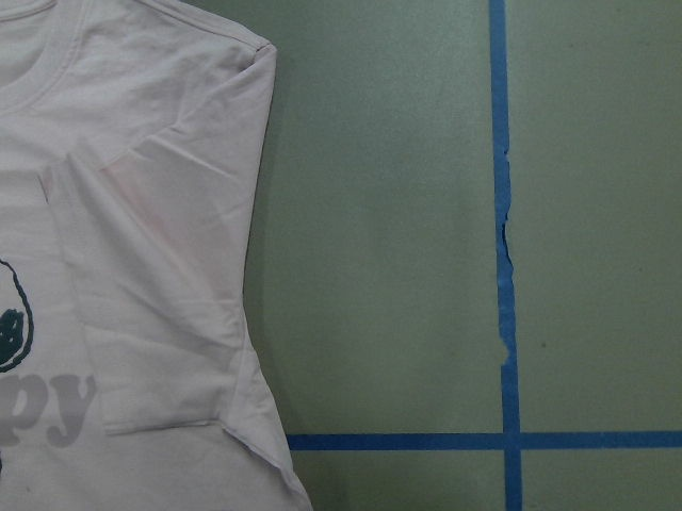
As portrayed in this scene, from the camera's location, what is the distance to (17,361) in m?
0.308

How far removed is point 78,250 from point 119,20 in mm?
155

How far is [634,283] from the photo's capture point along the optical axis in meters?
0.297

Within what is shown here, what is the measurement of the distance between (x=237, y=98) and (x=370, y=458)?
9.46 inches

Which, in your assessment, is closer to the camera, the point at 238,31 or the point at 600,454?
the point at 600,454

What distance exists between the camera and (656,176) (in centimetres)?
30.1

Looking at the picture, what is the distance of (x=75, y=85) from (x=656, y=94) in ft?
1.223

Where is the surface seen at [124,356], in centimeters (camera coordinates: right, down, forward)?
(-13.5, 6.3, 30.4)

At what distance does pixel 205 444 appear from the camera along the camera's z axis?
0.299 metres

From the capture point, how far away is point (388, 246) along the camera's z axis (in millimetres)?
307

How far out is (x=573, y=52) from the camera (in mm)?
310

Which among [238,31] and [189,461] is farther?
[238,31]

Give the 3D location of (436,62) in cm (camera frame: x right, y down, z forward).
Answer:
(6.0, -12.2, 31.4)

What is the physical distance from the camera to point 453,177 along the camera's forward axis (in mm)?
308

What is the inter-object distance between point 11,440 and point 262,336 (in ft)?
0.554

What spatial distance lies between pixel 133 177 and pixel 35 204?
6.7 centimetres

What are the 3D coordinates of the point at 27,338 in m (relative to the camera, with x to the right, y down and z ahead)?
(-0.199, 0.053, 0.310)

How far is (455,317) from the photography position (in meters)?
0.301

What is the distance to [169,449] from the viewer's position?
0.300m

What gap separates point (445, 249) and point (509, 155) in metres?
0.071
